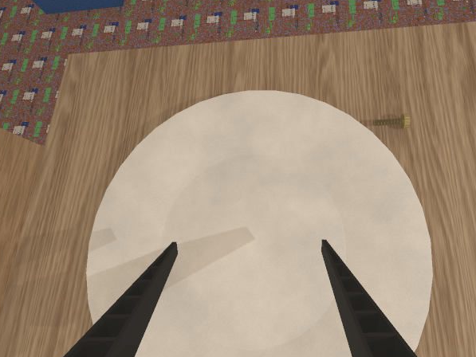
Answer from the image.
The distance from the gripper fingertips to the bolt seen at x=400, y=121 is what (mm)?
Roughly 152mm
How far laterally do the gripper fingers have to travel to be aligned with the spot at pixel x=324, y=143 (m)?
Right 0.056m
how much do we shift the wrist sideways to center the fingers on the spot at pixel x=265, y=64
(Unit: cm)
Right 1.0cm
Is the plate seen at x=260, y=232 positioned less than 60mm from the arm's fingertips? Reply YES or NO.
YES
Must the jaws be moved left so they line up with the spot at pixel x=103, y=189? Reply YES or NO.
YES
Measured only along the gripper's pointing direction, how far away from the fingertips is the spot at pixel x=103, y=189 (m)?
Roughly 0.087m
